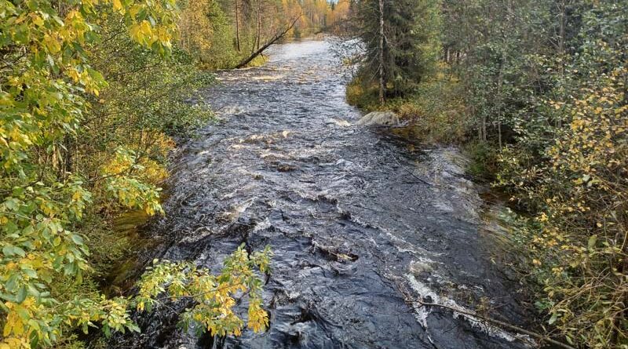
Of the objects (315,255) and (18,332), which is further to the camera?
(315,255)

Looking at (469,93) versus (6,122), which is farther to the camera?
(469,93)

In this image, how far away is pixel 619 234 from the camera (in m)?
5.11

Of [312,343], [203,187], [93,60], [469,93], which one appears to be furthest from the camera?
[469,93]

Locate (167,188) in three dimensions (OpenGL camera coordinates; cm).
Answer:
(-492, -48, -1271)

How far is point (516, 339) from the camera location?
21.8 feet

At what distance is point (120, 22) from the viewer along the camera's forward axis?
30.4 feet

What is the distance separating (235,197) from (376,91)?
15523 millimetres

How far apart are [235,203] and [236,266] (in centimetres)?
719

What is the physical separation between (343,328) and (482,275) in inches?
137

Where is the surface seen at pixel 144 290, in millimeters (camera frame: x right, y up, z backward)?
(-2160, -1484, -4828)

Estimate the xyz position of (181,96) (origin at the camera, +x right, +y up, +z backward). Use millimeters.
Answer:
(-4231, 2486, -12094)

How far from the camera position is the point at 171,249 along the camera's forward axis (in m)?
9.32

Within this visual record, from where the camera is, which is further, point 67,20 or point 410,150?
point 410,150

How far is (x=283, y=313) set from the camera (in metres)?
7.38

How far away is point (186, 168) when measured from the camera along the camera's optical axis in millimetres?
14523

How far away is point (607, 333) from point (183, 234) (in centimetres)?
886

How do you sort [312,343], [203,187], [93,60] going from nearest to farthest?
[312,343], [93,60], [203,187]

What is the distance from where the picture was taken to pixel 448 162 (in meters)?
15.1

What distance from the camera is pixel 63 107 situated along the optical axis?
3.78 m

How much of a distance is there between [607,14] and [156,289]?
9486 millimetres

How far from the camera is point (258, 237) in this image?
32.6 ft

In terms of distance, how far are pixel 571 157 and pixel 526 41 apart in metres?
7.72
